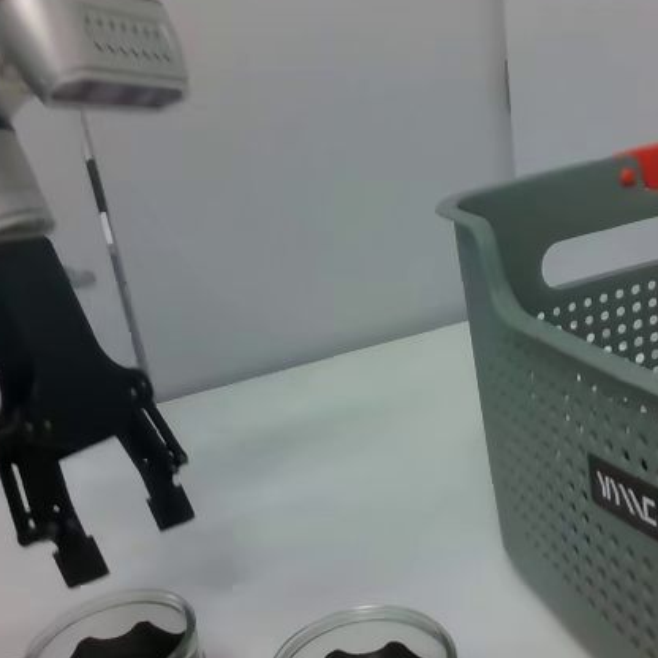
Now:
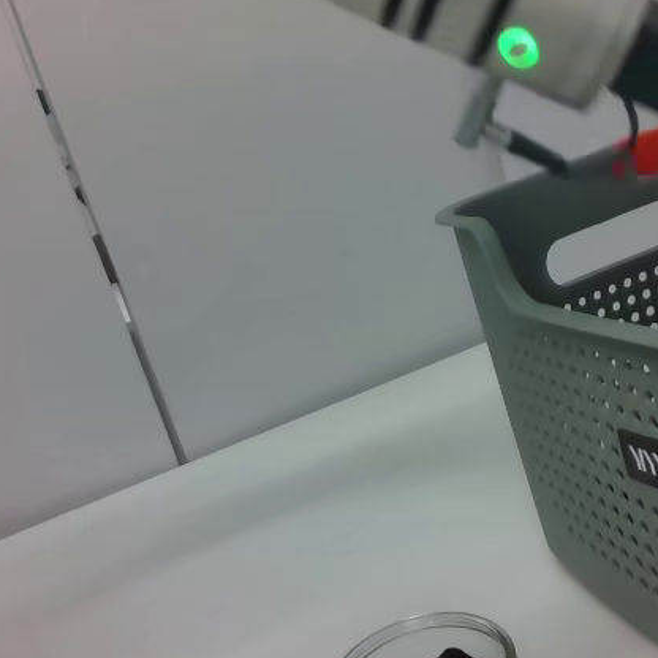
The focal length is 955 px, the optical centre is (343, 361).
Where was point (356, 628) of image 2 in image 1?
[304, 602]
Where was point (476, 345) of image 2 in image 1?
[460, 323]
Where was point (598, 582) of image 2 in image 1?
[547, 592]
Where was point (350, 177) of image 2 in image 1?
[356, 138]
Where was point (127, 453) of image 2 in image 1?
hidden
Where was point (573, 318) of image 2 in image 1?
[558, 337]
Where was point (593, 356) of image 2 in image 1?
[575, 378]
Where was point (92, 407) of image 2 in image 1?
hidden
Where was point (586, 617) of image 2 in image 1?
[530, 623]
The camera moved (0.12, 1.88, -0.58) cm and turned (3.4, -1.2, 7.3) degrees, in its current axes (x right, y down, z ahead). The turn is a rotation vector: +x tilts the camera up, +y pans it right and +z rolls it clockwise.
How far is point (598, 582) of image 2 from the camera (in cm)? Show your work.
In image 1: (547, 592)
Lens distortion: small
Corrected for the turn = (547, 592) rotated by (-3.4, 1.2, -7.3) degrees = (603, 624)
Parallax in y = 624 − 582 = 42 px
Pixels from centre = 624 − 361 = 263 px
Depth = (focal length × move down − pixels from centre × move ahead) ÷ parallax = (955 × 1.88 − 263 × (-0.58)) ÷ 42 = (1795.4 − (-152.54)) ÷ 42 = 1947.94 ÷ 42 = 46.4 cm
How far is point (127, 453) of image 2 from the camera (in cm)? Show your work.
In image 1: hidden, so can't triangulate
Depth by eye ≈ 85.4 cm
